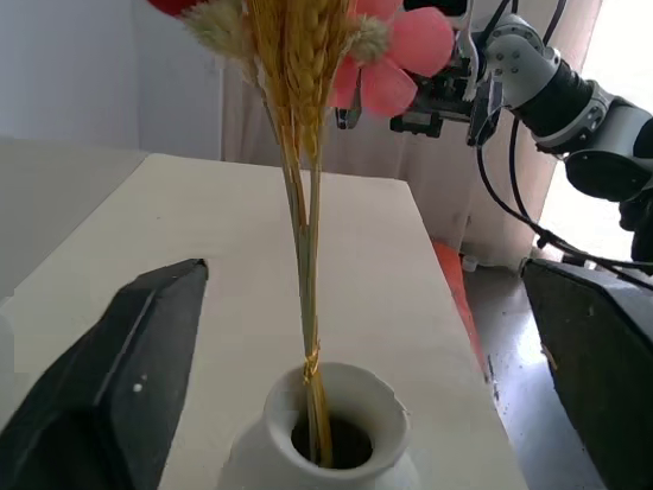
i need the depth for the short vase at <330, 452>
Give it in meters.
0.165 meters

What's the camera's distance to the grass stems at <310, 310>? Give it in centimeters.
15.8 centimeters

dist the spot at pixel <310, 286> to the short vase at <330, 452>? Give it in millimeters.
61 millimeters

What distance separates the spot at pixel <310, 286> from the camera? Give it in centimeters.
15.5 centimeters

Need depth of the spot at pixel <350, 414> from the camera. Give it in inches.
6.7 inches

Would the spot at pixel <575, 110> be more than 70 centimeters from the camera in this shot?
no

